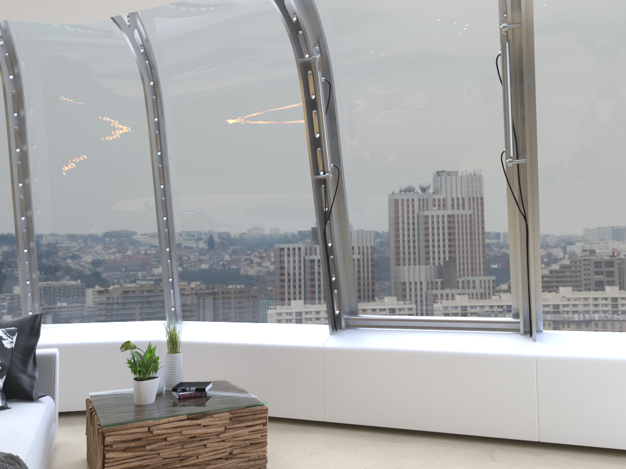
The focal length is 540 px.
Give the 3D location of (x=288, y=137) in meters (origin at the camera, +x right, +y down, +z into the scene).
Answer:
(-0.20, -0.80, 4.50)

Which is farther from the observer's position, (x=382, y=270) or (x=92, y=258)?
(x=92, y=258)

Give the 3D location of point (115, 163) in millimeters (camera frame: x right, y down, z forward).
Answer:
(-1789, -639, 4903)

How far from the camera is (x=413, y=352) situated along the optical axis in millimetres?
3989

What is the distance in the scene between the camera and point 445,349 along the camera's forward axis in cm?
394

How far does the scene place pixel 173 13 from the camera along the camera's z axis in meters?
4.16

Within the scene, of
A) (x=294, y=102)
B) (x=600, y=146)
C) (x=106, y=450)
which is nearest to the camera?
(x=106, y=450)

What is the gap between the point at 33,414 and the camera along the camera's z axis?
3.12 m

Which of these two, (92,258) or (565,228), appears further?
(92,258)

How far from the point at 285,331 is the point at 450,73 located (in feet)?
8.02

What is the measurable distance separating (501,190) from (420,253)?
79 centimetres

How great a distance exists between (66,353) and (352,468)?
8.92 ft

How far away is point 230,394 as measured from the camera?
3.57 metres

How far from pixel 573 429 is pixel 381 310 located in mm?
1649

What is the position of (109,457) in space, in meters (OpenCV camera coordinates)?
(-1.10, 1.20, 2.92)

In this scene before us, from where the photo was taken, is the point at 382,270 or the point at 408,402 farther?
the point at 382,270

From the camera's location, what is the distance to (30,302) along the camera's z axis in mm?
4979

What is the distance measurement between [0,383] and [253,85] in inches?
111

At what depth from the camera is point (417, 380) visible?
3.96 m

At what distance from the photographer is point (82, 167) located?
4858 mm

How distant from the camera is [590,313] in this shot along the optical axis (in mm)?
4008

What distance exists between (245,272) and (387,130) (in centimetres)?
181

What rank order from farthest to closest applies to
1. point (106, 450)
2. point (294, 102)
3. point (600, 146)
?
point (294, 102) → point (600, 146) → point (106, 450)
